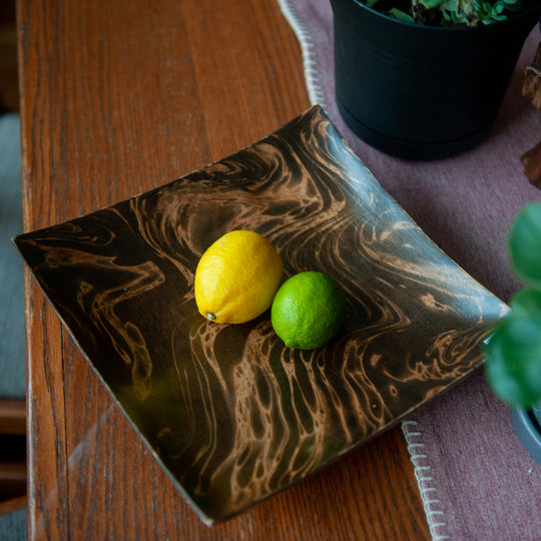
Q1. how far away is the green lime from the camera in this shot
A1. Approx. 57.9 centimetres.

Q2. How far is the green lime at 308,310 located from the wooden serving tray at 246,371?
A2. Approx. 6.7 centimetres.

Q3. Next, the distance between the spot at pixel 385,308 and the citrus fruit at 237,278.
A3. Approx. 12.1 centimetres.

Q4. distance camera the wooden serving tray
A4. Approx. 60.0 centimetres.

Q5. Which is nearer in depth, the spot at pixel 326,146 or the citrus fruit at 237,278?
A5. The citrus fruit at 237,278.

